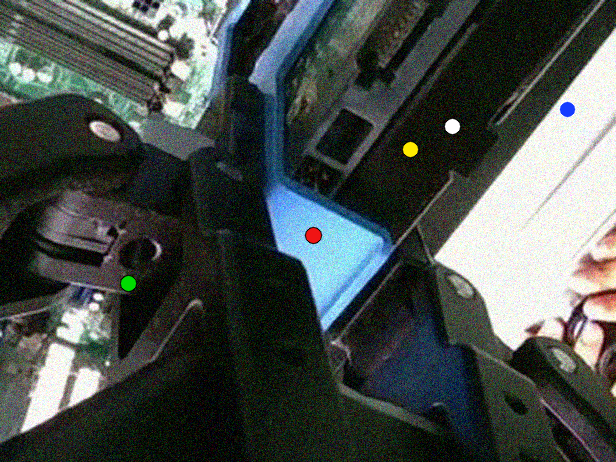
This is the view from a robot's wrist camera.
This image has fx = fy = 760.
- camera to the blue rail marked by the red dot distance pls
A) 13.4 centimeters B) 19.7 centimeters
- A
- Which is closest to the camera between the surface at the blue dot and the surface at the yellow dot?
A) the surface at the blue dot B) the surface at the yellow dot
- B
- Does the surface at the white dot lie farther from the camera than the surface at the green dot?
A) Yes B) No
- A
